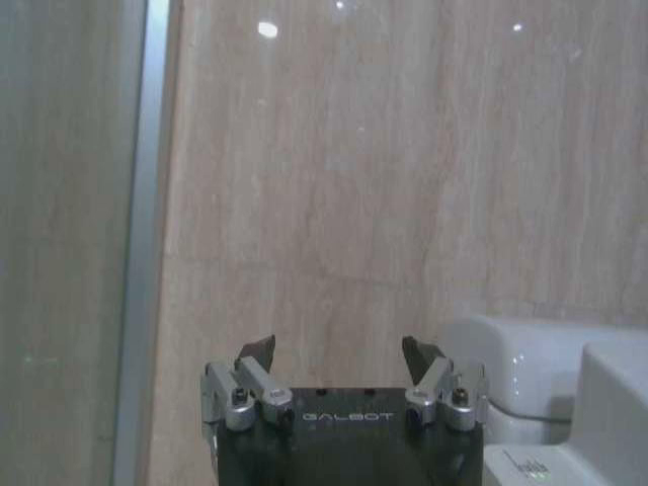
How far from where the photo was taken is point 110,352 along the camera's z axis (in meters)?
0.390

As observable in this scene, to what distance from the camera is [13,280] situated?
0.359 meters

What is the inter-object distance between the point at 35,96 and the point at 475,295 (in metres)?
0.607

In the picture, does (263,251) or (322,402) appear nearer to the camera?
(322,402)

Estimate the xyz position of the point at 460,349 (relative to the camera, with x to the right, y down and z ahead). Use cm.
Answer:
(16.9, 9.6, 41.7)

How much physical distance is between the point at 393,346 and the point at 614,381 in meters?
0.265

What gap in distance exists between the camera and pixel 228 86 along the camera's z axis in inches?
17.58

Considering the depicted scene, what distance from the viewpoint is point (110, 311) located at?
38.9 cm

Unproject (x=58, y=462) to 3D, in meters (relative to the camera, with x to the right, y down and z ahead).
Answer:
(-0.304, 0.180, 0.368)

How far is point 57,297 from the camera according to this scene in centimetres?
37.1

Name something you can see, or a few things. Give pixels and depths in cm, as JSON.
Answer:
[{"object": "tank", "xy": [527, 386], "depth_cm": 32.4}]

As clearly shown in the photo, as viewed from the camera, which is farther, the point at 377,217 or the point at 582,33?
the point at 582,33

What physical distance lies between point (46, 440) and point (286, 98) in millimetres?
420

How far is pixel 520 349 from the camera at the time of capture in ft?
1.110

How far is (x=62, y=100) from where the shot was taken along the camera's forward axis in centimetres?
36.9

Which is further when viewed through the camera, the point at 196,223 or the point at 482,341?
the point at 196,223

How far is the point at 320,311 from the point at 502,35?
0.438 metres

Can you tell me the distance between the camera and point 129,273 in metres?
0.392
